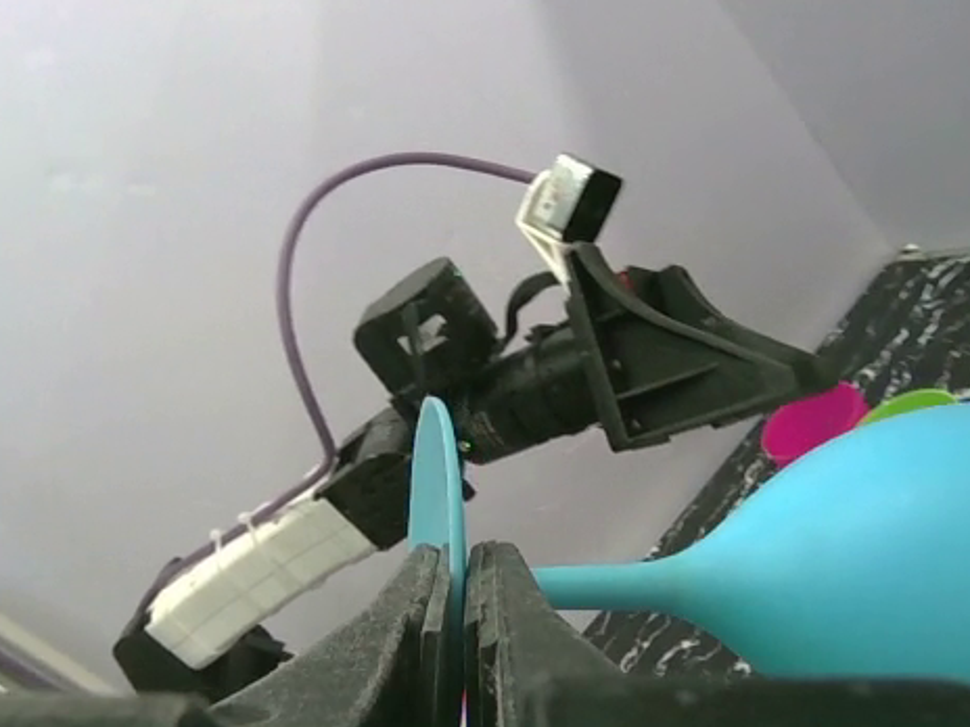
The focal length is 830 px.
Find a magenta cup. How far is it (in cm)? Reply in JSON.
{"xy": [818, 418], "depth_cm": 66.0}
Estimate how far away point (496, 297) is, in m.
0.908
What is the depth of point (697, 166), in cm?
96.2
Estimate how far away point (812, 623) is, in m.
0.152
